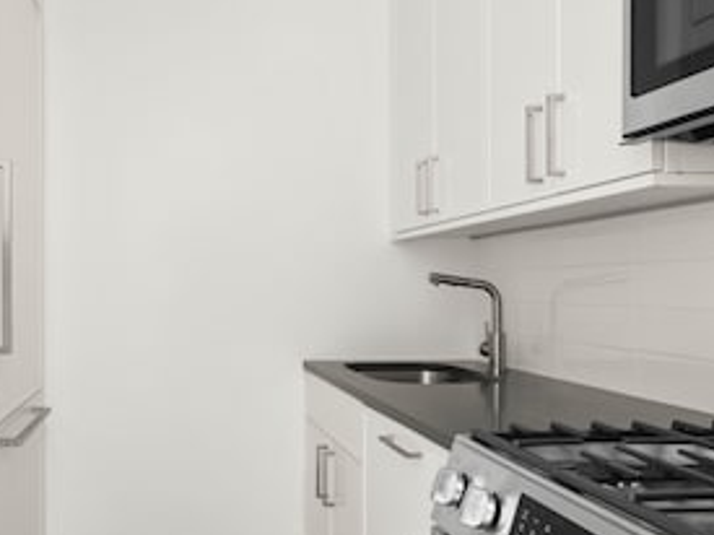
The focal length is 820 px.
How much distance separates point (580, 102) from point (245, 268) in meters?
1.56

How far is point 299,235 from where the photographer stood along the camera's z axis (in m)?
3.00

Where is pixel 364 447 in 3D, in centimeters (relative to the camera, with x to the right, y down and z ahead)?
(1, 46, 214)

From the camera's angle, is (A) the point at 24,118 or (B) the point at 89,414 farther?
(B) the point at 89,414

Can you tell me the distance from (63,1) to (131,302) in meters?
1.11

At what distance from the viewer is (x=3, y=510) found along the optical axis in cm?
201

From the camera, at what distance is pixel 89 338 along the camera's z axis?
280cm

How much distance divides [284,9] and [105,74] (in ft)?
2.28

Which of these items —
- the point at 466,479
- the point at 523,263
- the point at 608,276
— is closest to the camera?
the point at 466,479

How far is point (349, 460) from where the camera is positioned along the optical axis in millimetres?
2326

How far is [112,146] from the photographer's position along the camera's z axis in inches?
111

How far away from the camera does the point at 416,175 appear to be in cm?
270

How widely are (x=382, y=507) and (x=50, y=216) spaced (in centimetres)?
158

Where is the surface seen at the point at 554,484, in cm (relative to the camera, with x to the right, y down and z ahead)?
(24, 27, 110)

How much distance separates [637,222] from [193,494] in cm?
173

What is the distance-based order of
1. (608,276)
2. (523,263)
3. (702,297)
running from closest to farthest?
(702,297) < (608,276) < (523,263)

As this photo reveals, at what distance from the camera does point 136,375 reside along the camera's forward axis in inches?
112

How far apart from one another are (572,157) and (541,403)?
61 centimetres

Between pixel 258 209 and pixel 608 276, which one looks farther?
pixel 258 209

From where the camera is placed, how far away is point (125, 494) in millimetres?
2831

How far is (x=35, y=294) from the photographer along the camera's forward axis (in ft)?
8.31

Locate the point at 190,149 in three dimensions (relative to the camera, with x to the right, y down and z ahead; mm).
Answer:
(-607, -428, 2909)

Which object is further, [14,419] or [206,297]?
[206,297]
